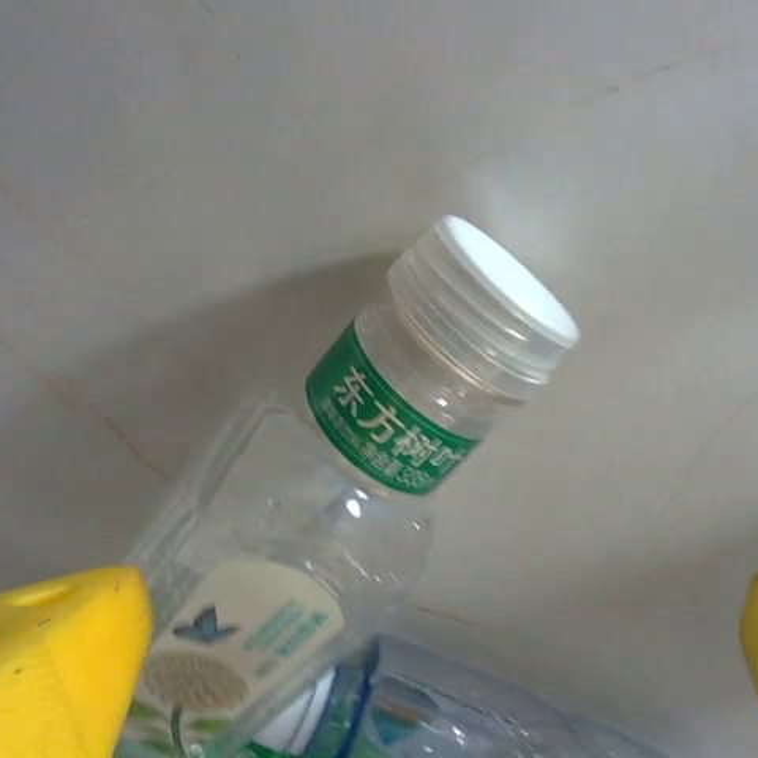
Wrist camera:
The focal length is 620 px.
Query: How far does the hand need to go straight ahead to be even with the ribbed white cap at (471, 300)? Answer in m.
Result: about 0.04 m
Query: Is the bottle at (289, 537) inside 0.11 m of the manipulator's finger tips?
Result: yes
Query: wrist view, fingers at the ribbed white cap at (471, 300), up or down?
Result: up
